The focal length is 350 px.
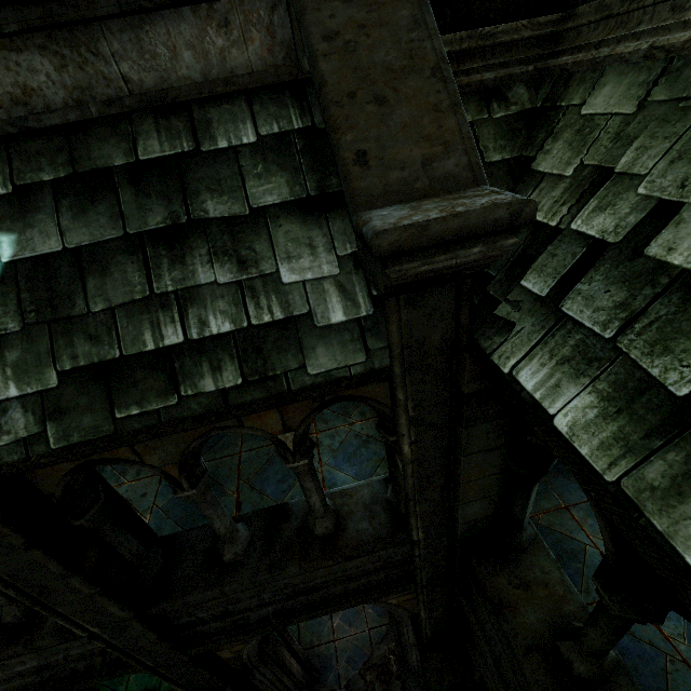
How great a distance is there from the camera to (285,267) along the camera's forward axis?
2.28 m

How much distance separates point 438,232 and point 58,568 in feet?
11.6

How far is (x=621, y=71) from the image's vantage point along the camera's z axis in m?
1.92

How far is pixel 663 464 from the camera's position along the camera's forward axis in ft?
4.00

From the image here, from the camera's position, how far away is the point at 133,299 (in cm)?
220

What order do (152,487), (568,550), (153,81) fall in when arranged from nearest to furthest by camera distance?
1. (153,81)
2. (568,550)
3. (152,487)

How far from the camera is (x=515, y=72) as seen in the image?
2453 millimetres

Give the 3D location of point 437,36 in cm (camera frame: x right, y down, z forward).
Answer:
(49, -163, 182)

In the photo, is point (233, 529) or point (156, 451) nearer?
point (156, 451)

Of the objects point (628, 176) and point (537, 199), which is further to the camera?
point (537, 199)

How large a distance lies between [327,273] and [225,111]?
1333 mm

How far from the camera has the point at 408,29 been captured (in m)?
1.81

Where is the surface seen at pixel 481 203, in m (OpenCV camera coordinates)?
(0.58, -0.60, 1.47)

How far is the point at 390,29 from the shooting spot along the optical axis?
181 cm

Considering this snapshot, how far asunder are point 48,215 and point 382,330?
230 centimetres

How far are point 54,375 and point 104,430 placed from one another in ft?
1.53

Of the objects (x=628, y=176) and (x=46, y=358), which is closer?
(x=628, y=176)

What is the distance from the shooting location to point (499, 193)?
1546mm

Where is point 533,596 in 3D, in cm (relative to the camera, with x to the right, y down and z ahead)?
(164, 219, 302)

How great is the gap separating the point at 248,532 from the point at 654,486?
367 centimetres

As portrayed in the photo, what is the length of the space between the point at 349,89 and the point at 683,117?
1560 millimetres

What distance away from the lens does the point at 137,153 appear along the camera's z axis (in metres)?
2.30

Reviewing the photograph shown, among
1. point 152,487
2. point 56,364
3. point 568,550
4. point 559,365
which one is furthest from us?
point 152,487
